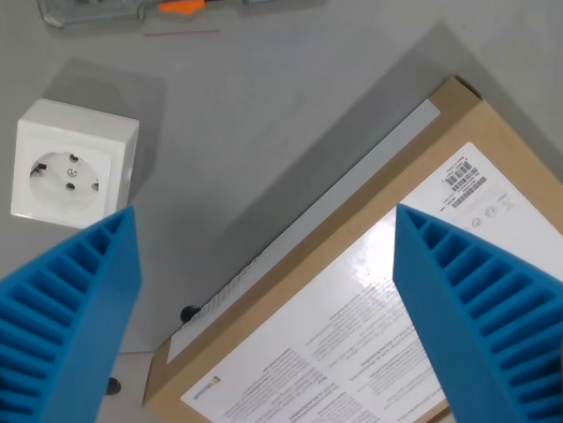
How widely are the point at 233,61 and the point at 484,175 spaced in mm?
163

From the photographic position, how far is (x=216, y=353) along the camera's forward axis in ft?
1.368

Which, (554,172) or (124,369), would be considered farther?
(124,369)

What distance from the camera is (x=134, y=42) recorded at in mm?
394

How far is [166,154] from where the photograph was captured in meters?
0.424

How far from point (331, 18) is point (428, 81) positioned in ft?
0.237

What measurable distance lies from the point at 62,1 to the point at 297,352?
0.829 feet

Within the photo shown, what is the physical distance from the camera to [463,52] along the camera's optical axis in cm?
40.5

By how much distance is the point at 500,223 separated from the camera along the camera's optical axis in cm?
38.5

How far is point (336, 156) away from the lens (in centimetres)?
42.9

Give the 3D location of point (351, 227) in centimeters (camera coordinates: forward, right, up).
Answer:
(38.4, 4.1, -0.9)

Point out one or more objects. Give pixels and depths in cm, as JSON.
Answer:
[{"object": "brown cardboard box", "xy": [379, 308], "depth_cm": 40.6}, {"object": "grey table", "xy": [261, 93], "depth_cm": 41.0}, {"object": "white socket", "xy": [71, 165], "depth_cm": 39.0}]

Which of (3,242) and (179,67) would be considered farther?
(3,242)

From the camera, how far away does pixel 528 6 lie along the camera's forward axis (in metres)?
0.396

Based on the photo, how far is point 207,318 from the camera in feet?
1.469

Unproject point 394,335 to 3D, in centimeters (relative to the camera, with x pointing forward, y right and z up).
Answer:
(41.4, 7.1, -7.9)

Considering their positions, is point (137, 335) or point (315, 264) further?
point (137, 335)

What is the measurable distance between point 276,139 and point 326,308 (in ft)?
0.372
